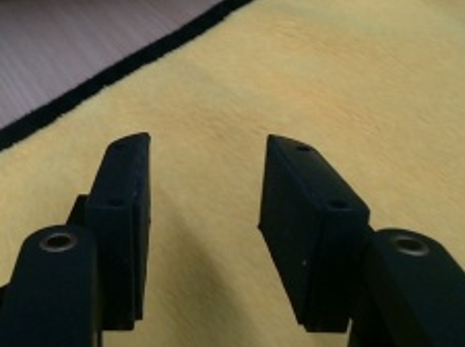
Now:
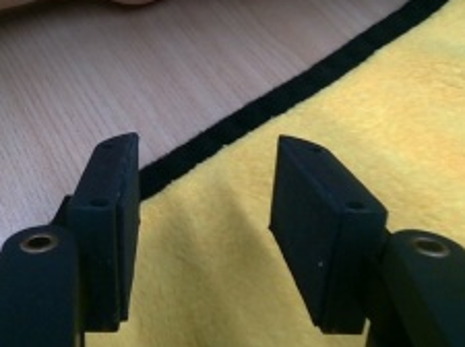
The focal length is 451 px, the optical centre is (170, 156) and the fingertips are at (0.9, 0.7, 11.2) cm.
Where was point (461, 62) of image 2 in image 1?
[297, 18]
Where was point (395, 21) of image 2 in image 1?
out of view
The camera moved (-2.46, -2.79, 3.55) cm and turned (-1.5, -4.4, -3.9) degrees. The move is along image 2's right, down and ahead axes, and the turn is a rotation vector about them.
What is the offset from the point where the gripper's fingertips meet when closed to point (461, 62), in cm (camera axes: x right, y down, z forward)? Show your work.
Match in image 1: (297, 18)
Lens distortion: small
With the camera's turn undone = (297, 18) rotated by (1.5, 4.4, 3.9) degrees = (346, 12)
Parallax in x = 346 - 461 = -115 px
Pixels from centre = 346 - 170 = 176 px
Depth = (focal length * move right - pixels from centre * move ahead) / parallax = (451 * (-2.46) - 176 * 3.55) / (-115) = (-1109.46 - 624.8) / (-115) = -1734.26 / (-115) = 15.1 cm
Right of the camera ≈ 9.9 cm
Down from the camera ≈ -3.2 cm
Offset = (right, down, depth) - fingertips = (9.9, -3.2, 15.1) - (0.9, 0.7, 11.2) = (9.0, -3.9, 3.9) cm
Is that point where the fingertips would close? no
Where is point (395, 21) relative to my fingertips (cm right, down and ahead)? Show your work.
Match in image 1: out of view, so can't triangulate
Depth ≈ 16.2 cm
Right of the camera = (x - centre x) * depth / focal length = (395 - 170) * 16.2 / 451 = 8.1 cm
Down from the camera = (y - centre y) * depth / focal length = (21 - 156) * 16.2 / 451 = -4.8 cm
Offset = (right, down, depth) - fingertips = (8.1, -4.8, 16.2) - (0.9, 0.7, 11.2) = (7.2, -5.5, 5.0) cm
Is that point where the fingertips would close? no
